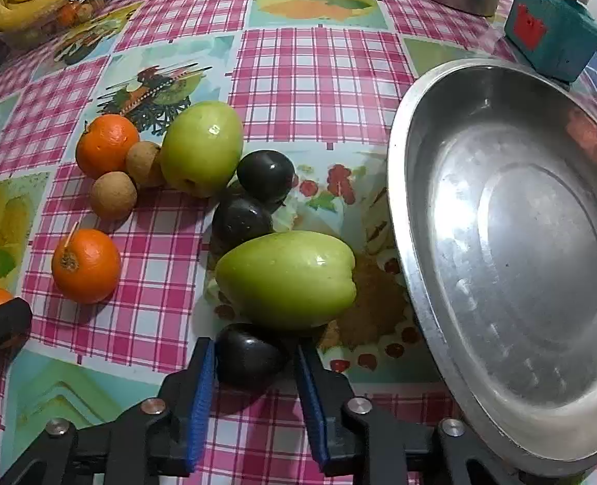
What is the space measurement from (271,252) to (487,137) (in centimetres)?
15.9

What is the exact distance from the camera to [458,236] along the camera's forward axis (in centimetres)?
14.4

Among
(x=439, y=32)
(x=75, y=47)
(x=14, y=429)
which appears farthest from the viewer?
(x=75, y=47)

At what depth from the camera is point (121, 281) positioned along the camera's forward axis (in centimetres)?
14.1

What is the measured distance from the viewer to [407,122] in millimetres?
132

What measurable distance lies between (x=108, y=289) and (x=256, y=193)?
0.08 meters

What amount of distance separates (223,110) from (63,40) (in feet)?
1.05

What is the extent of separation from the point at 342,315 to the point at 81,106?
0.800 feet

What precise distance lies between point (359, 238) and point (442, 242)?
0.04 meters

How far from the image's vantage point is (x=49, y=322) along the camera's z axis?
132 millimetres

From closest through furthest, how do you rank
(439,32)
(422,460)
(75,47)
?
(422,460)
(439,32)
(75,47)

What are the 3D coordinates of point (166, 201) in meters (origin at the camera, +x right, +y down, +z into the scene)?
(-0.069, -0.023, 0.157)

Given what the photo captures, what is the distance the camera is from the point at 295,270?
0.354 ft

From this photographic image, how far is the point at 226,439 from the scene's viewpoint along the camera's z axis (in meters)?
0.11

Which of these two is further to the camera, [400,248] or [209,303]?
[209,303]

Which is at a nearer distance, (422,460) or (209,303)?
(422,460)

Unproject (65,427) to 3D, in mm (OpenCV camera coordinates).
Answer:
(-57, 46, 53)

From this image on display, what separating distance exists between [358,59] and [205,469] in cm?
25.5

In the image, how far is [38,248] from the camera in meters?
0.15

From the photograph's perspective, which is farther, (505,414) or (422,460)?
(505,414)

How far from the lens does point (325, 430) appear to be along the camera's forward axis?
0.230 ft

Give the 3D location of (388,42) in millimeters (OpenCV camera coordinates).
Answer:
(75, -154, 203)

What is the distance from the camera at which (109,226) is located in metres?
0.15
